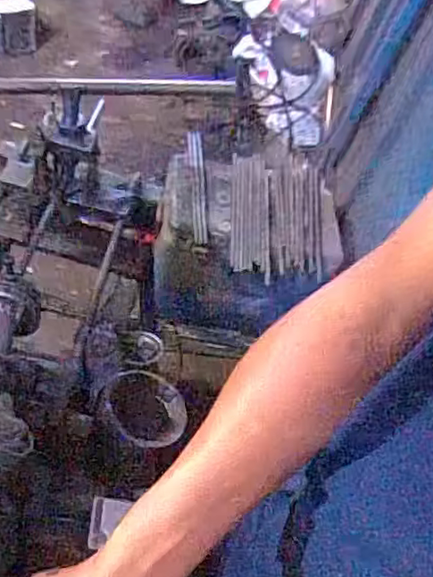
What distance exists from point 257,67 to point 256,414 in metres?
2.366

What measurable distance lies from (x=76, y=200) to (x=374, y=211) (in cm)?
120.6

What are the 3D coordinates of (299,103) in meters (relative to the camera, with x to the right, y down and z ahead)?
(0.307, -0.691, 2.524)

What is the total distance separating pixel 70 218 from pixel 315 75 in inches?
72.03

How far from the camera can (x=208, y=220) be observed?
1.584 m

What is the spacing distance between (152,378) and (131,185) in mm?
372

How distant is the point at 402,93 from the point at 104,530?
1759 mm

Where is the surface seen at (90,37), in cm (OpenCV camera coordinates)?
(-55.4, -103.5, 267.1)

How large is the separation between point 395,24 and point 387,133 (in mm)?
297

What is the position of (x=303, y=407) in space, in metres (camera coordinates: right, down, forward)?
(0.055, 0.078, 0.371)

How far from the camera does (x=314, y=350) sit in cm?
37.1

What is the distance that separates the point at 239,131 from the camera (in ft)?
7.848

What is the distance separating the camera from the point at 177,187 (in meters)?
1.602

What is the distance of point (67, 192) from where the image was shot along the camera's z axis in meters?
0.997

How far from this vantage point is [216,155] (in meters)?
2.316

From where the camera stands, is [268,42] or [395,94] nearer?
[395,94]

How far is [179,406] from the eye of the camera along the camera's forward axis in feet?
2.765

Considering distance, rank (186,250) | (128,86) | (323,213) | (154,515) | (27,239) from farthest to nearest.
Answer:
(323,213) > (186,250) > (27,239) > (128,86) > (154,515)

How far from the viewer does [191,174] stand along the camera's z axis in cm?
166.0

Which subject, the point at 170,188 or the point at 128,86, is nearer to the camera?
the point at 128,86

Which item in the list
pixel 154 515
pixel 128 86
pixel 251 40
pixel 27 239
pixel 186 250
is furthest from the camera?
pixel 251 40

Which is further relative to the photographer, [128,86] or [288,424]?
[128,86]

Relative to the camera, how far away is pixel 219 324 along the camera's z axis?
1.664 m
